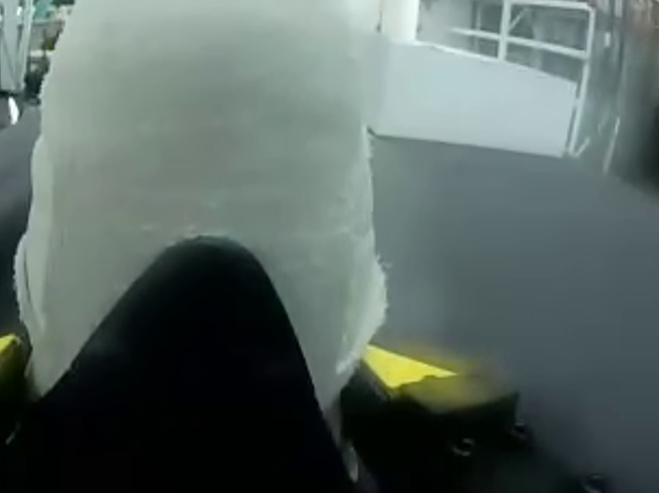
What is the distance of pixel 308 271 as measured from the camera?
3.00 inches

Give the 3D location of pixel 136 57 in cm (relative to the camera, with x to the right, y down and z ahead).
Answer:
(-2.5, -2.6, 5.4)

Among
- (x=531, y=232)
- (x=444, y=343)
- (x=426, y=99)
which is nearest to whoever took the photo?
(x=444, y=343)

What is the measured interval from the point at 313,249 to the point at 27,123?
1.263 feet

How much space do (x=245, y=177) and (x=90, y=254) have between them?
2.6 cm

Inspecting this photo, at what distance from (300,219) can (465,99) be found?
0.463 meters

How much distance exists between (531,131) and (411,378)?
518mm

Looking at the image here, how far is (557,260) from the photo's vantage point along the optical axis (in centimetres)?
26.7

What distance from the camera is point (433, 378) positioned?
94 millimetres

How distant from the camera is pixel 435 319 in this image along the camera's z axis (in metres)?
0.194

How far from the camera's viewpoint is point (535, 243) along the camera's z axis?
286 mm

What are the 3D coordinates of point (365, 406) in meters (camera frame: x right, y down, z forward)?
(0.009, 0.033, 0.094)

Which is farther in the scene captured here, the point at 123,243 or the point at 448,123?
the point at 448,123

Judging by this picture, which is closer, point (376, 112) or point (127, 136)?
point (127, 136)

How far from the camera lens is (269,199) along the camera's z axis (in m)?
0.068

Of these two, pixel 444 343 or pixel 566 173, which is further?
pixel 566 173

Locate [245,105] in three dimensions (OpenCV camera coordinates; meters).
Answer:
(-0.011, -0.019, 0.061)

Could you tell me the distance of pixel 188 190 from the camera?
6.3cm

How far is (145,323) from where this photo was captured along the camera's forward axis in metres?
0.061

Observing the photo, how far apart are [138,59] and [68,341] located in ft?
0.158

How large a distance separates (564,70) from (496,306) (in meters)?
4.164

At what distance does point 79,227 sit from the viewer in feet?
0.203

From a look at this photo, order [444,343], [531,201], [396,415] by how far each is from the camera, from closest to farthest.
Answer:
[396,415], [444,343], [531,201]
